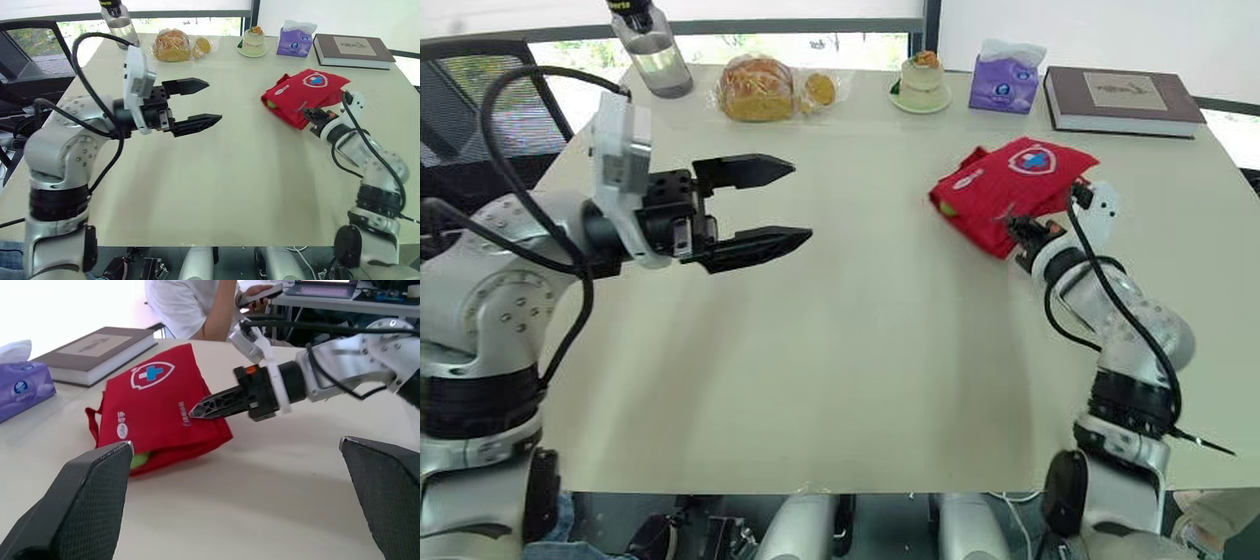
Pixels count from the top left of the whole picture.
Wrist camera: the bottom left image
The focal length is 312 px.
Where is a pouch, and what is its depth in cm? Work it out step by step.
Location: (153, 399)
Endpoints: (95, 443), (208, 391)
Span in pixels = √((208 − 95)² + (443 − 391)²) = 124 px
Physical span ≈ 14.7 cm
Distance = focal length × physical span ÷ span in pixels = 312 × 14.7 ÷ 124 = 37.0 cm
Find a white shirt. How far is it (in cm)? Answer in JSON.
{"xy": [192, 284], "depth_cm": 98.6}
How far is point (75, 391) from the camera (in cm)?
59.0
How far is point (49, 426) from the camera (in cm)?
48.6
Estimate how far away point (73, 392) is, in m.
0.587
